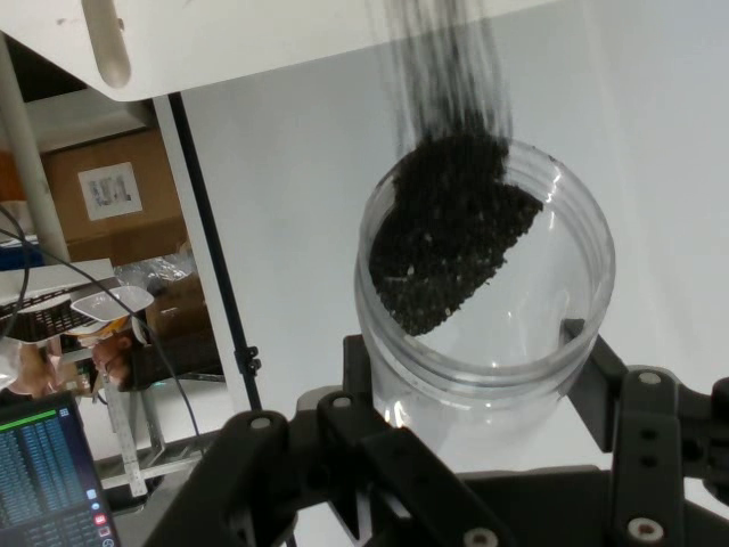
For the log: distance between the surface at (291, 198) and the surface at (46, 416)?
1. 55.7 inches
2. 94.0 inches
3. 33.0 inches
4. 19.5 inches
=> 4
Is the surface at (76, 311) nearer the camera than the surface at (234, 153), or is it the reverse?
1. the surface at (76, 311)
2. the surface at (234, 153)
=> 2
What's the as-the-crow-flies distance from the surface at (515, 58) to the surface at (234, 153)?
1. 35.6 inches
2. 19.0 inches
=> 2
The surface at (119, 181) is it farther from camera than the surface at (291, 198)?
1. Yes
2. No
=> 1
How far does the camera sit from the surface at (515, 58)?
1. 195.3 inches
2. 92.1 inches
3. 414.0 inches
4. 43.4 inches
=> 4
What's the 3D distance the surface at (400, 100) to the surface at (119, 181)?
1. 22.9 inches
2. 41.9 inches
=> 1
